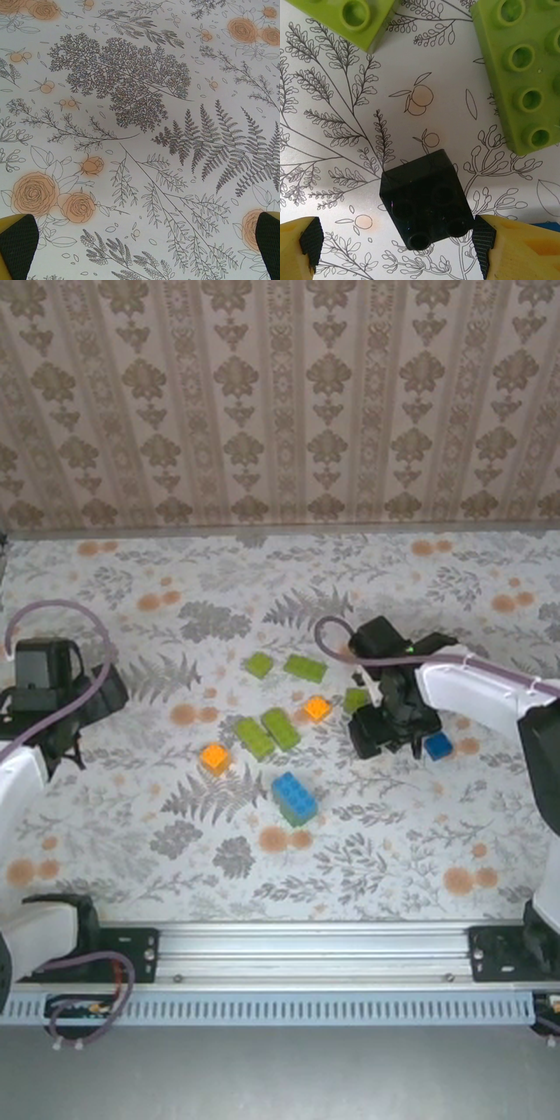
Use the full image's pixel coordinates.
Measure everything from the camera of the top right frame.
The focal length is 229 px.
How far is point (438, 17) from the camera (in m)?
0.09
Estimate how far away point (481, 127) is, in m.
0.10
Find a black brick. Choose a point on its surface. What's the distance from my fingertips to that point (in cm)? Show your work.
Where the fingertips would meet: pixel (398, 226), depth ≈ 9.3 cm
Black brick: pixel (425, 199), depth ≈ 9.1 cm
Forward = object depth − fingertip depth = 9.1 − 9.3 = -0.2 cm
Right of the fingertips ≈ 1.1 cm
Down from the fingertips ≈ -1.2 cm
Distance = √(forward² + right² + down²) = √((-0.2)² + 1.1² + (-1.2)²) = 1.6 cm
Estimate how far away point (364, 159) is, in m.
0.11
